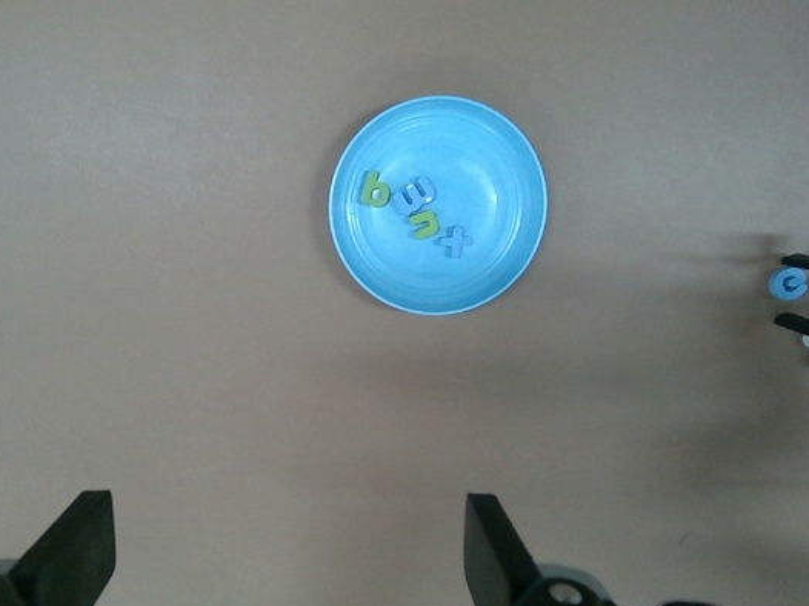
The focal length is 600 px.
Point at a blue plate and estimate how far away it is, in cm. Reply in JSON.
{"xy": [439, 188], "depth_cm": 56.3}
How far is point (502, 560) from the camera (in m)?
0.118
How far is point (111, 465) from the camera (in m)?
0.622
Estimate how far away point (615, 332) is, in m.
0.588
